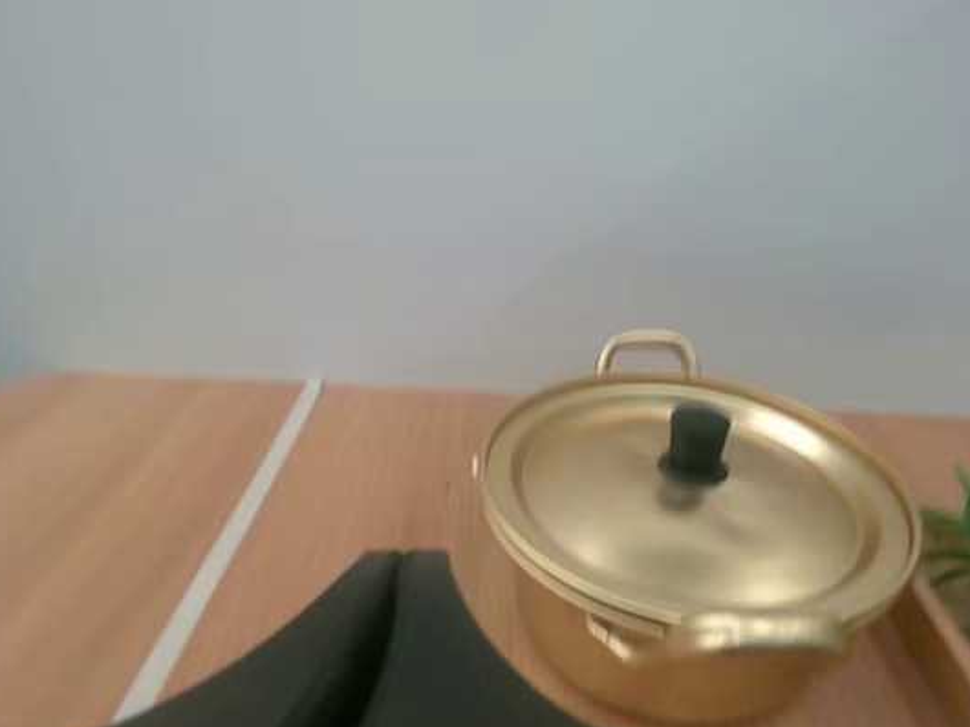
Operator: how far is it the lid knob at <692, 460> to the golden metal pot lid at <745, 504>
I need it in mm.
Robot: 28mm
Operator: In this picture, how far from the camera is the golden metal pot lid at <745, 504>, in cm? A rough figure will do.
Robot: 28cm
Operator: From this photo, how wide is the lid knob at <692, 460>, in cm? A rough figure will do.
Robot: 2cm
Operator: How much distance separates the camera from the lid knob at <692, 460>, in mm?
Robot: 279mm
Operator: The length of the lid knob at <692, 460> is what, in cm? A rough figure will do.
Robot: 3cm
